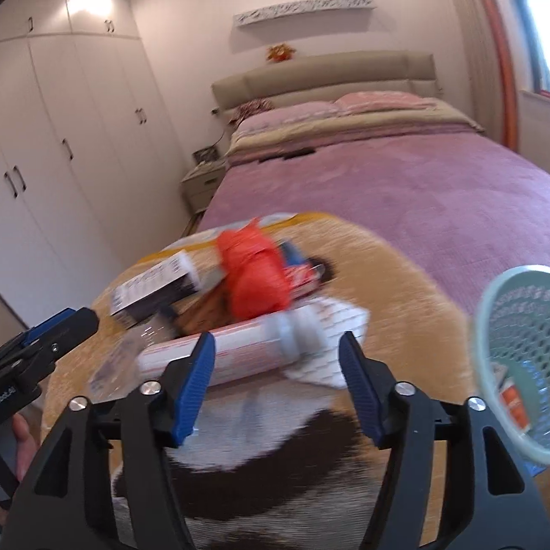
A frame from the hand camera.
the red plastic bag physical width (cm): 5.4
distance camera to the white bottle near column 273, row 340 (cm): 20.0
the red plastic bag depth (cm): 21.7
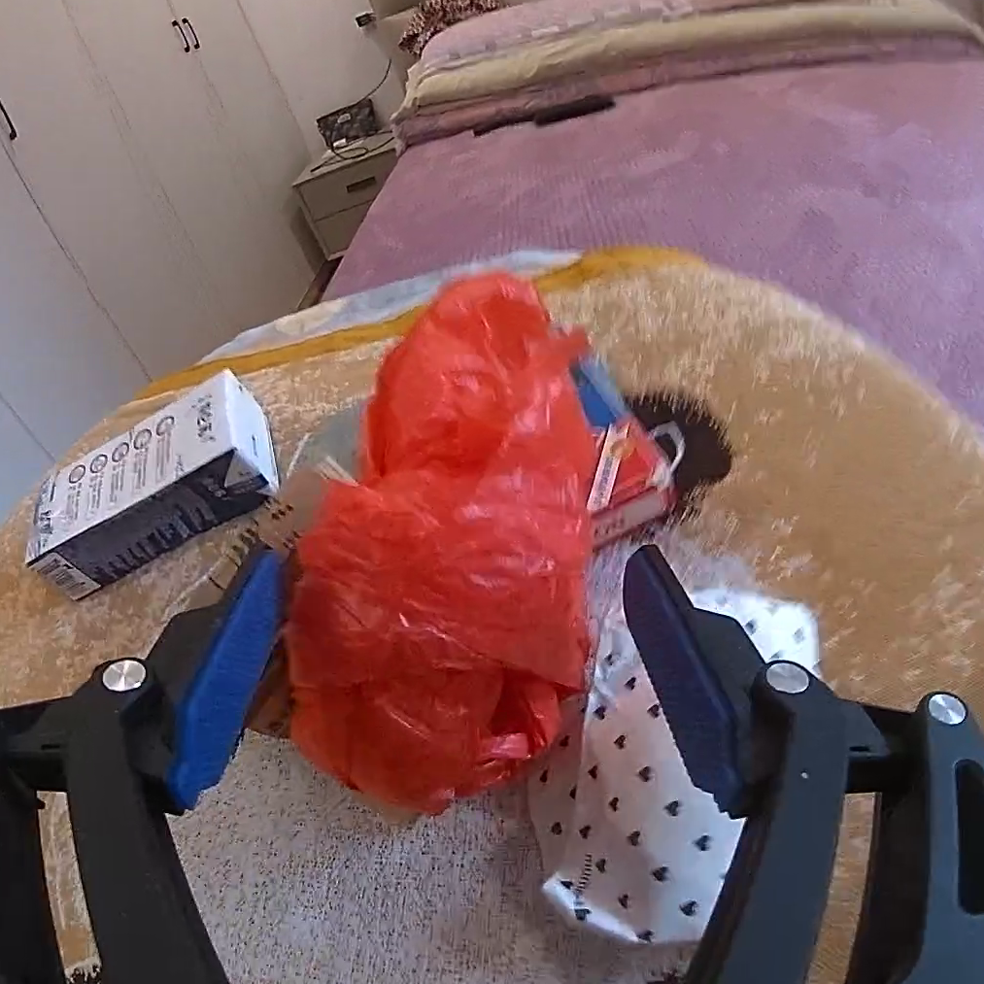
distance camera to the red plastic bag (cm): 11.1
